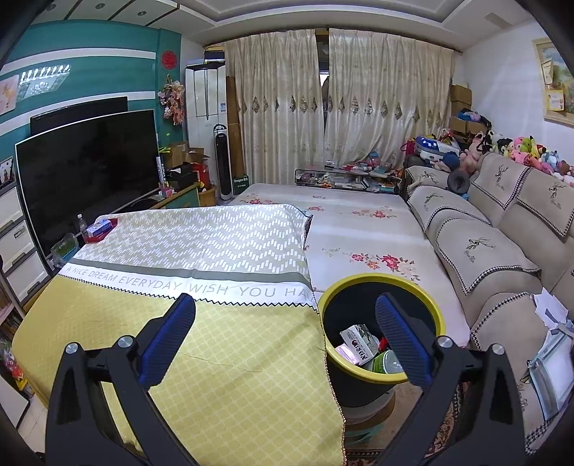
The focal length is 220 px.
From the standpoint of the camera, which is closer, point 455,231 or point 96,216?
point 455,231

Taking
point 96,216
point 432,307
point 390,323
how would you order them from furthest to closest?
point 96,216 > point 432,307 > point 390,323

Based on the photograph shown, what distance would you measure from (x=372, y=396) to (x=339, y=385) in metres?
0.103

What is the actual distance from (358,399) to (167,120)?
9.221 ft

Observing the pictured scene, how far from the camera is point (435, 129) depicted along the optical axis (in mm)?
2065

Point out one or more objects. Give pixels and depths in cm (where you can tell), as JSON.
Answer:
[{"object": "white carton", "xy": [361, 339], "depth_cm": 33.3}, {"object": "green-tinted bottle", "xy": [386, 362], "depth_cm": 27.3}, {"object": "yellow-rimmed black bin", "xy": [359, 283], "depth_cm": 40.6}, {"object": "pink wrapper", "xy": [346, 353]}]

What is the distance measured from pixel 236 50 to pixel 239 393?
338.5 centimetres

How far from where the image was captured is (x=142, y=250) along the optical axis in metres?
0.419

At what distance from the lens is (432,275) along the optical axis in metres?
1.062

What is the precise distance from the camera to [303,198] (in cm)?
218.9

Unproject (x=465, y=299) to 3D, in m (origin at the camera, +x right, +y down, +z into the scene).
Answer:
(0.870, 0.315, 0.761)

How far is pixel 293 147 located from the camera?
272.5 cm

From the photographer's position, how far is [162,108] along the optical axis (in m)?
1.912

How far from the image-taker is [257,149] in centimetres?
279.9

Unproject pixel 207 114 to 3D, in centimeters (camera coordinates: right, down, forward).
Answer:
(-92.0, -144.4, 225.0)

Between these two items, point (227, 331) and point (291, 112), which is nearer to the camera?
point (227, 331)

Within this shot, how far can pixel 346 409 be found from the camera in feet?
1.218

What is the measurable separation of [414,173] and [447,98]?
1.354 meters
